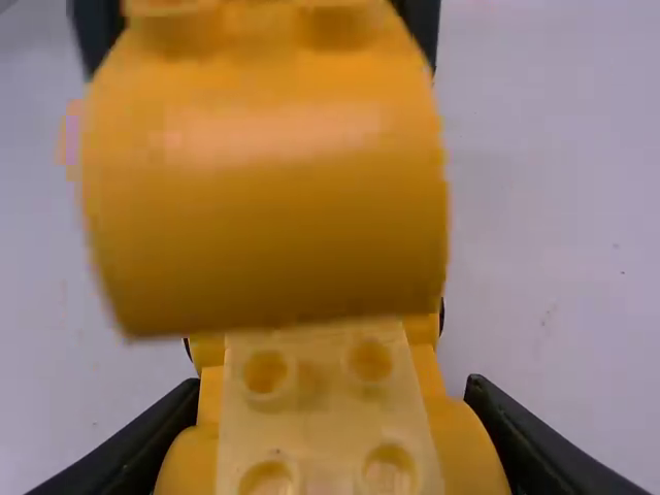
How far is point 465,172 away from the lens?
0.528 feet

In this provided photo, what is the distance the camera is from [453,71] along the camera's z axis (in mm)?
217

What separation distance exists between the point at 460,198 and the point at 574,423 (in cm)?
8.3

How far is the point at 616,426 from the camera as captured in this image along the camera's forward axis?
0.098m

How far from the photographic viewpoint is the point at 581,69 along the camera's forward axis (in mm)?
215

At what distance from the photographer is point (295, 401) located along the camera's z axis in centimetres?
6.3

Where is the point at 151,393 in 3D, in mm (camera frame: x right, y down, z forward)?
(-47, 37, 105)

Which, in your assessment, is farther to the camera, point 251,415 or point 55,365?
point 55,365

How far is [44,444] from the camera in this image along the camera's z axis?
0.098 meters

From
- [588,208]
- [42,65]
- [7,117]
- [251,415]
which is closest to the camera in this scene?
[251,415]

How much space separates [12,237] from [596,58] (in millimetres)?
293

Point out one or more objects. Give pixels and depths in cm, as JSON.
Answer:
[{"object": "studs", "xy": [266, 374], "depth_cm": 6.8}]

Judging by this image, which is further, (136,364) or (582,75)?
(582,75)

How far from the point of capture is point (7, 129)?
18.9cm

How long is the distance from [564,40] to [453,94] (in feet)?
0.329

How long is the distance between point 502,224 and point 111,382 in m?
0.132

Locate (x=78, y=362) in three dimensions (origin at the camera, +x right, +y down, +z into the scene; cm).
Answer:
(-7.0, 3.1, 11.2)

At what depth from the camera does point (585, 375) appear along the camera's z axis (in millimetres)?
106
